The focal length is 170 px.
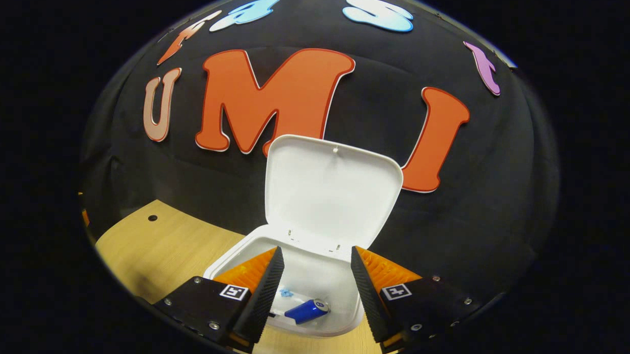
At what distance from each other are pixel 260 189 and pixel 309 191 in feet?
0.697

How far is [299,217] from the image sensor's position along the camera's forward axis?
0.802 ft

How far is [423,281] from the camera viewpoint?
0.059 meters

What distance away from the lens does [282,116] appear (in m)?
0.296

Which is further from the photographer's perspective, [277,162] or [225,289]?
[277,162]

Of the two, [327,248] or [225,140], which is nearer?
[327,248]

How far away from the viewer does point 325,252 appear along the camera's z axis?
0.235 m

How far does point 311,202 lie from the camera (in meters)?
0.230

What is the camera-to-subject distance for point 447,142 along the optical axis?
0.280 metres

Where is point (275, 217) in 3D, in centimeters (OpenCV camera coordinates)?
(-6.5, 7.7, 25.9)

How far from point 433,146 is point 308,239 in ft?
1.124

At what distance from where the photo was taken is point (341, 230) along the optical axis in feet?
0.748

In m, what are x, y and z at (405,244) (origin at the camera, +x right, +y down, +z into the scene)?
(0.307, 0.257, 0.448)

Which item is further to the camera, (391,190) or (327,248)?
(327,248)

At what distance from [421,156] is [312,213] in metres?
0.278

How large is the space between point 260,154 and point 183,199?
0.425 meters

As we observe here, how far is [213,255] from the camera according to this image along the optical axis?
38.6 cm

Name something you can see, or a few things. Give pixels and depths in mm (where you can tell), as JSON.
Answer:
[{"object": "blue pop can", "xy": [306, 311]}, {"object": "bin", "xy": [218, 264], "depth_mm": 154}]
